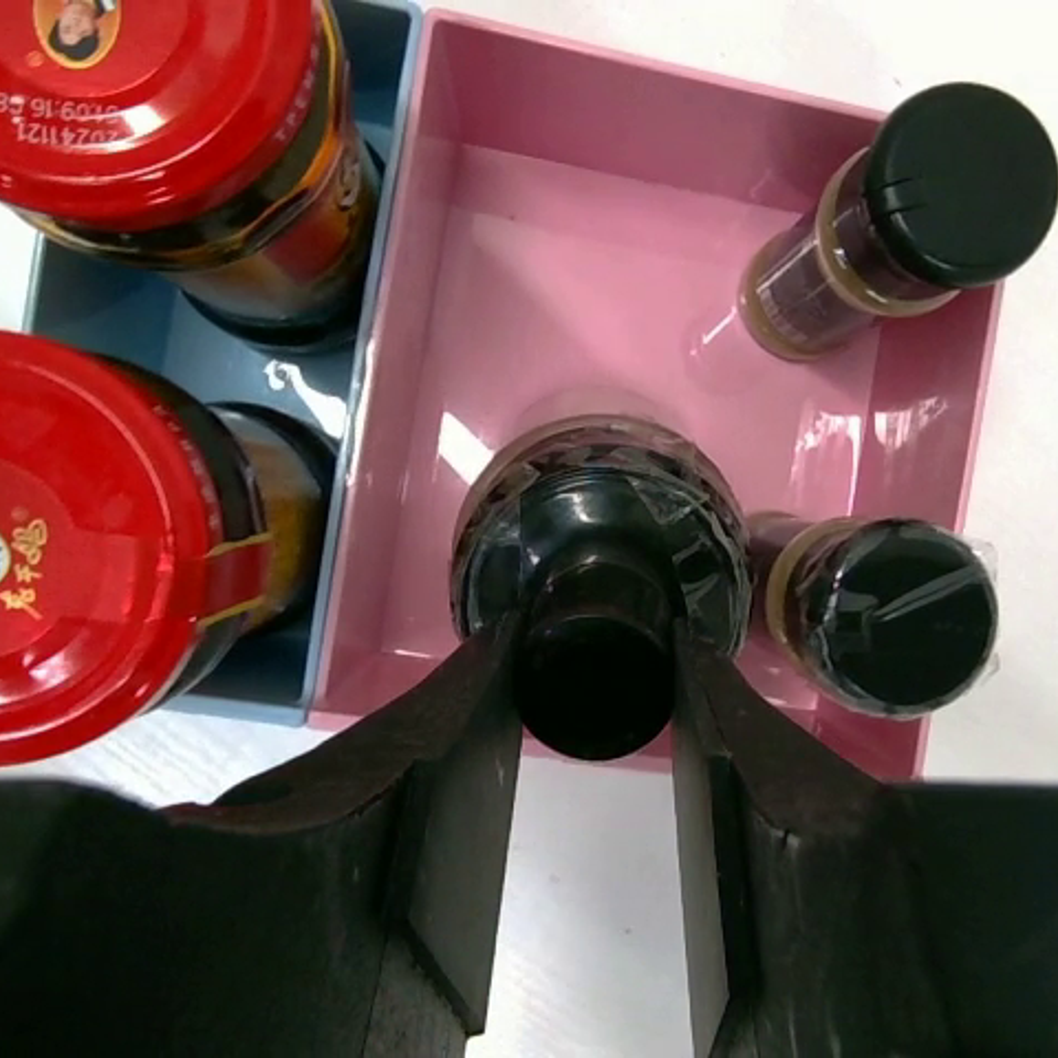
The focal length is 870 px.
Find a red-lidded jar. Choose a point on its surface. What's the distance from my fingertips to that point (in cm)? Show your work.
Where the fingertips would meet: at (596, 634), depth ≈ 14.9 cm
Red-lidded jar: at (89, 549), depth ≈ 12.7 cm
Forward = object depth - fingertip depth = 12.7 - 14.9 = -2.2 cm
Right of the fingertips ≈ -7.4 cm
Down from the fingertips ≈ -1.5 cm
Total distance = √(forward² + right² + down²) = √((-2.2)² + (-7.4)² + (-1.5)²) = 7.9 cm
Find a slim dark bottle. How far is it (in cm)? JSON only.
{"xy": [946, 203], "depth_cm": 17.2}
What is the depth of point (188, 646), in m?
0.132
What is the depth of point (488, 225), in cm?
26.4
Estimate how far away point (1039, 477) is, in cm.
29.2
